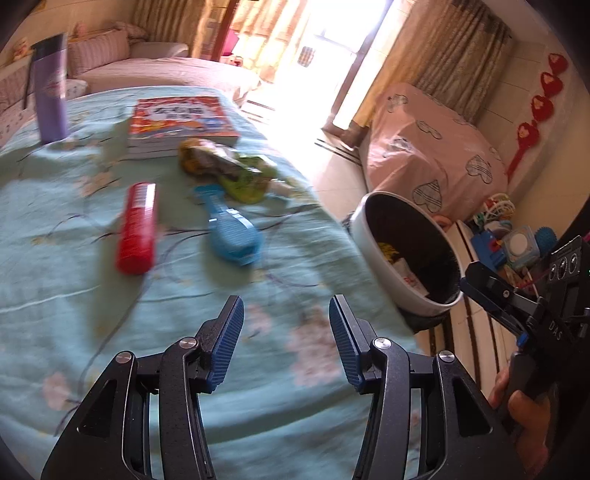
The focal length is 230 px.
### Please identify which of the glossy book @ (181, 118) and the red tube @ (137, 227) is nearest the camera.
the red tube

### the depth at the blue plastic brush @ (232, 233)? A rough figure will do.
20 centimeters

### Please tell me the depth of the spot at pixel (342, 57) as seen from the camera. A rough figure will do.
232 centimeters

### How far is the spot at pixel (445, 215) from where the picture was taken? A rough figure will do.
108 centimeters

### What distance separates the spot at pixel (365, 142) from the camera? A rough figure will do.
173 centimeters

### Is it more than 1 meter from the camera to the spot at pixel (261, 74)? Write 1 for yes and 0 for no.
1

